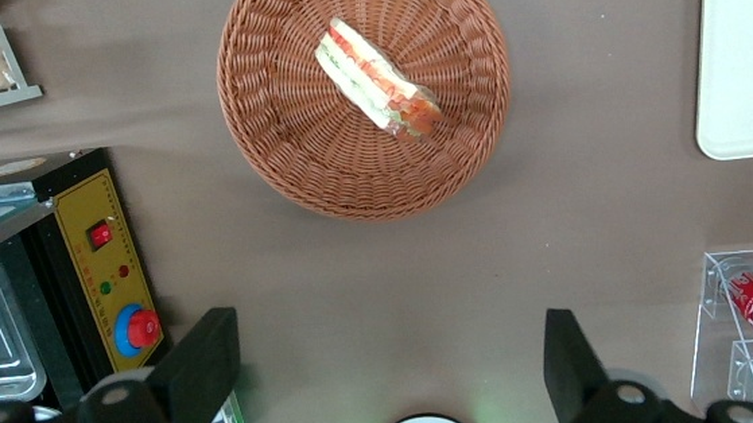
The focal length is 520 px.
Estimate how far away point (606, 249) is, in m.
0.641
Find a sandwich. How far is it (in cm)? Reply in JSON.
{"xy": [377, 80], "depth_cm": 47.6}
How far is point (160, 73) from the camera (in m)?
0.574
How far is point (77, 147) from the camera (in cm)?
59.8
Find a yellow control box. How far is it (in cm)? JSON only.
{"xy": [108, 263], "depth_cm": 57.0}
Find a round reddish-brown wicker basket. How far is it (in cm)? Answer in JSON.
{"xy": [268, 116], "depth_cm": 57.1}
